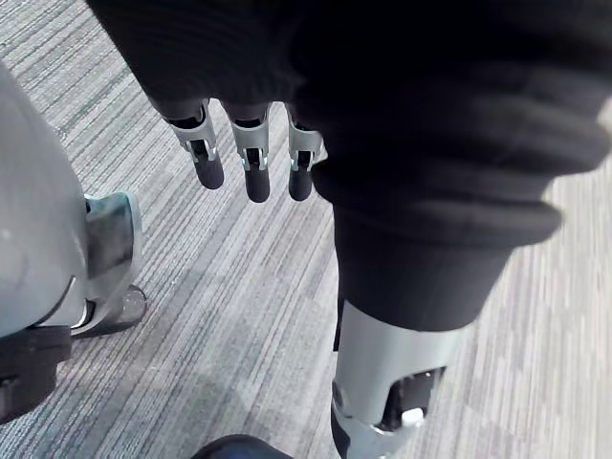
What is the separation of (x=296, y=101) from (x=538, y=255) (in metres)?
1.134

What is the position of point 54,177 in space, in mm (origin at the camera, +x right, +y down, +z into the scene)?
(-128, -31, 144)

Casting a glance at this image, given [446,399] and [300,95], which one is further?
[446,399]

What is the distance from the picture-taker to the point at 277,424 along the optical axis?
41.5 centimetres

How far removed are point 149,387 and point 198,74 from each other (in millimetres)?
400

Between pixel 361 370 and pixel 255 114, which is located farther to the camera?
pixel 255 114

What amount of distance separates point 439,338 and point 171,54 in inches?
3.65

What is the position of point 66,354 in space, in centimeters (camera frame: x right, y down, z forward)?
(-13.7, 6.3, 16.0)

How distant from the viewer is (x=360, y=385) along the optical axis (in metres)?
0.082

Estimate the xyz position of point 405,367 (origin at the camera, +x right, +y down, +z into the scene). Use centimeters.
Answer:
(2.4, 3.4, 7.6)

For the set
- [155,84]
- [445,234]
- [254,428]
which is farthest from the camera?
[254,428]

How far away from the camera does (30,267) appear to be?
12.0cm

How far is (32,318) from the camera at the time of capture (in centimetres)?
13.1

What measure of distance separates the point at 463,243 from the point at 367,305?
0.087 feet

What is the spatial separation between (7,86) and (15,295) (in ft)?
0.276

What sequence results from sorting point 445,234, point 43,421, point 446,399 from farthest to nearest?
point 446,399 > point 43,421 > point 445,234

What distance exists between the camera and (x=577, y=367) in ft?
3.037

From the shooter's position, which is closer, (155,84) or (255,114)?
(155,84)

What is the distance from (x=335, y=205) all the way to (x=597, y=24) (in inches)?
2.09

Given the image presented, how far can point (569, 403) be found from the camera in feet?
2.820

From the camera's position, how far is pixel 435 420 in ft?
1.908

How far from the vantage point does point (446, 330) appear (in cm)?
7.2

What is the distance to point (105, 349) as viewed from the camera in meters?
0.345
